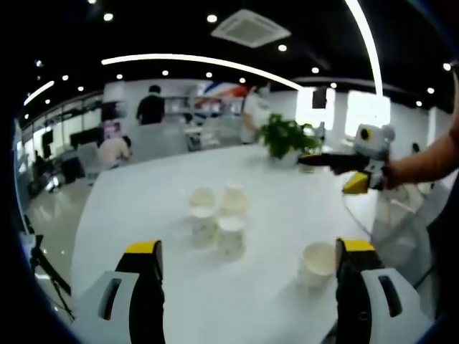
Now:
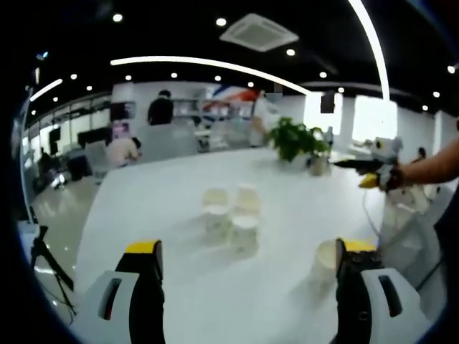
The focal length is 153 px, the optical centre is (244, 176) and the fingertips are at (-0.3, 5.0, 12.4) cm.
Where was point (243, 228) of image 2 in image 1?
[228, 231]
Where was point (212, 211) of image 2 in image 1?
[197, 214]
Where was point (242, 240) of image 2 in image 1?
[228, 243]
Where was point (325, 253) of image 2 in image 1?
[311, 257]
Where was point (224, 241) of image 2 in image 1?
[211, 244]
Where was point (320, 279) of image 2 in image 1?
[307, 282]
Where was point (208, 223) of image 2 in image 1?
[195, 225]
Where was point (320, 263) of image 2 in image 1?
[306, 267]
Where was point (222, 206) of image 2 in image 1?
[208, 209]
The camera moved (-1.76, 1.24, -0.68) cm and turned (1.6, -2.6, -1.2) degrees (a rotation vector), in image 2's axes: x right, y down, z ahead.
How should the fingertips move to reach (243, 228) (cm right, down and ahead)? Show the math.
In image 1: (228, 231)
Lens distortion: small
Without the rotation = (228, 231) rotated by (-1.6, 2.6, 1.2) degrees = (234, 235)
Parallax in x = 234 - 243 = -9 px, too small to triangulate
Depth by eye ~ 27.3 cm
Right of the camera ~ -0.2 cm
Down from the camera ~ 9.6 cm
From the fingertips = (right, down, depth) - fingertips = (-0.2, 9.6, 27.3) - (-0.3, 5.0, 12.4) = (0.1, 4.6, 14.9) cm
Would the fingertips close on that exact spot? no
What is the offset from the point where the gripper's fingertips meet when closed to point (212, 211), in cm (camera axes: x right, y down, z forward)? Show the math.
In image 1: (197, 214)
Lens distortion: small
Without the rotation = (197, 214) rotated by (-1.6, 2.6, 1.2) degrees = (203, 217)
Parallax in x = 203 - 212 = -9 px, too small to triangulate
Depth by eye ~ 31.4 cm
Right of the camera ~ -6.8 cm
Down from the camera ~ 7.5 cm
From the fingertips = (right, down, depth) - fingertips = (-6.8, 7.5, 31.4) - (-0.3, 5.0, 12.4) = (-6.5, 2.5, 19.0) cm
Would the fingertips close on that exact spot? no
